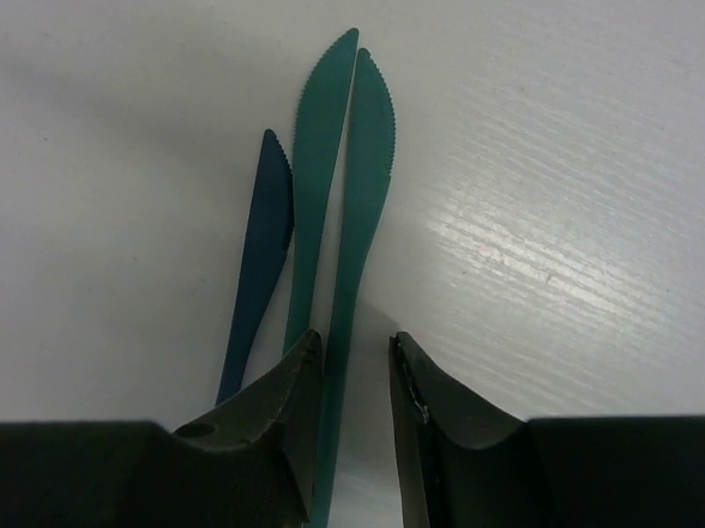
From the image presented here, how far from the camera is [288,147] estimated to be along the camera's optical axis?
140mm

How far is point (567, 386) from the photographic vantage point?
0.145 m

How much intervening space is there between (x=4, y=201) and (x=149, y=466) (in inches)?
5.85

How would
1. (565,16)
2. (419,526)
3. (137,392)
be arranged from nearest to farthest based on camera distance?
(419,526), (565,16), (137,392)

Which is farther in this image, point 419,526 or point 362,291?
point 362,291

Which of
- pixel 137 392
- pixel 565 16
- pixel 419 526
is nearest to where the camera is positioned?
pixel 419 526

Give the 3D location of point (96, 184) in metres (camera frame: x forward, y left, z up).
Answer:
(0.144, 0.078, 0.024)

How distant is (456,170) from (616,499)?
11.7cm

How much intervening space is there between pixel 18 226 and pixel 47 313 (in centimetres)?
2.8

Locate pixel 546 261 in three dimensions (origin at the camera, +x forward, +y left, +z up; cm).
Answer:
(14.0, -5.8, 0.1)

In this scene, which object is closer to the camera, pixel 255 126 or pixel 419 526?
pixel 419 526

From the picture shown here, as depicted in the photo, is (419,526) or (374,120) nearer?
(419,526)

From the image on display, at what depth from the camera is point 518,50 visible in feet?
0.436

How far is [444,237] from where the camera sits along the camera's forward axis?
14.1cm

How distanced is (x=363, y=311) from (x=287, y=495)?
0.241ft

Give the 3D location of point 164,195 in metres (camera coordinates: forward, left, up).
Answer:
(0.144, 0.057, 0.021)

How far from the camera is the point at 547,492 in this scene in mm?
34

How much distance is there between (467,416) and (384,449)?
0.258 feet

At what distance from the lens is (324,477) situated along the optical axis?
0.495 ft

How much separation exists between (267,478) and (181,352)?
0.097m

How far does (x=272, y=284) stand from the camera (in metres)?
0.145

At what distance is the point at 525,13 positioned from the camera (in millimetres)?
131

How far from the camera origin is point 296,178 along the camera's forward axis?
140 mm
